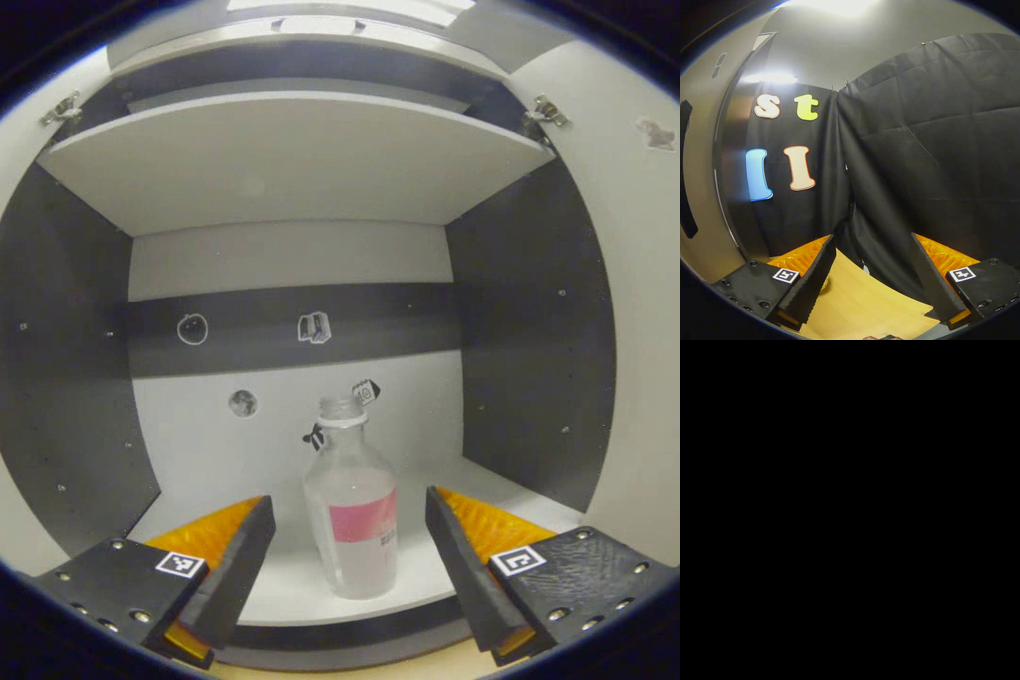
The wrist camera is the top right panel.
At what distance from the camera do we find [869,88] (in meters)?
0.879

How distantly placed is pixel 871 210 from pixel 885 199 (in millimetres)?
121

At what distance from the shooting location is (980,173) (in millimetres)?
414

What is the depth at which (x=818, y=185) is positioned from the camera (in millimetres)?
975

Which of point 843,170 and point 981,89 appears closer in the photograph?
point 981,89

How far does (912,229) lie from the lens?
0.679 metres

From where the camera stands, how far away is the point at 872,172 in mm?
865

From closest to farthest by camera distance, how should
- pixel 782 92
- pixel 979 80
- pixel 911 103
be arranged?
pixel 979 80
pixel 911 103
pixel 782 92

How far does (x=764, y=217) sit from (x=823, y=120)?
890 millimetres

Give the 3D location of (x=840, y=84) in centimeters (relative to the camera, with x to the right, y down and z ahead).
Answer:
(-13.1, -97.4, 128.7)

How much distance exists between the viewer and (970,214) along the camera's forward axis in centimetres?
44.4

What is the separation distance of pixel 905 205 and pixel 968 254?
442 millimetres

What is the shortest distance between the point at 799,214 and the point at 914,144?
0.775m

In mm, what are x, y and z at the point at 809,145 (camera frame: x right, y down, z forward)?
(-280, -194, 1007)

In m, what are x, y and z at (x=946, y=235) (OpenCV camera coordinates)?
(0.430, 0.345, 0.524)

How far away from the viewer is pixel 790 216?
31.34 inches

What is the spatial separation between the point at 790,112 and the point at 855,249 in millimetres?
1181

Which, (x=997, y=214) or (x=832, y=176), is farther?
(x=832, y=176)

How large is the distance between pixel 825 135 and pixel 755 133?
0.530 meters

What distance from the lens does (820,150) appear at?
105.4 cm

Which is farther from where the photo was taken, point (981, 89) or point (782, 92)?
point (782, 92)

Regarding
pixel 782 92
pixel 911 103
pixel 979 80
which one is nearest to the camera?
pixel 979 80

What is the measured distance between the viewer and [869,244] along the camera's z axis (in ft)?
2.763
